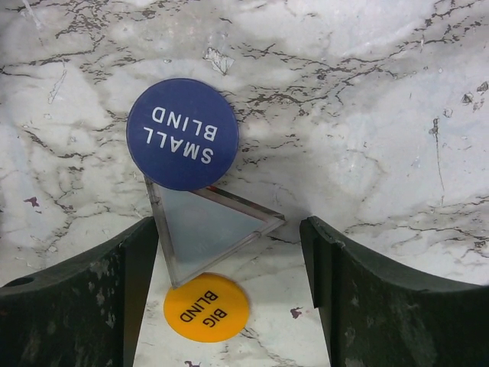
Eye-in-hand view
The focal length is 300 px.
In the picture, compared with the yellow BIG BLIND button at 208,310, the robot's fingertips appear higher.
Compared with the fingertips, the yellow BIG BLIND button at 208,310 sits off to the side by 1.6 centimeters left.
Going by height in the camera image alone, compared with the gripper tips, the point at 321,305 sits lower.
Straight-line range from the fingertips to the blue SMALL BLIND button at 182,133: 5.3 centimeters.
